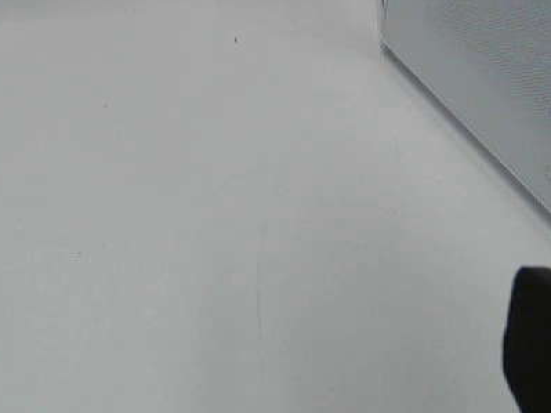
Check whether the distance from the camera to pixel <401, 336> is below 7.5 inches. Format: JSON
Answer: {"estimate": false}
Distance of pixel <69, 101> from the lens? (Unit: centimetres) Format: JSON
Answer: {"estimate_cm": 51.9}
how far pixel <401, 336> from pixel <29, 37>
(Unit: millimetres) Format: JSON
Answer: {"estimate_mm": 393}
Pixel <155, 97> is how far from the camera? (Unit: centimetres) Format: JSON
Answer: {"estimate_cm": 52.0}
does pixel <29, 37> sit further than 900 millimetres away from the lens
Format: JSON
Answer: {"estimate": false}
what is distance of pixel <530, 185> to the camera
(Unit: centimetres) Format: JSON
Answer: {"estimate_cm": 44.3}
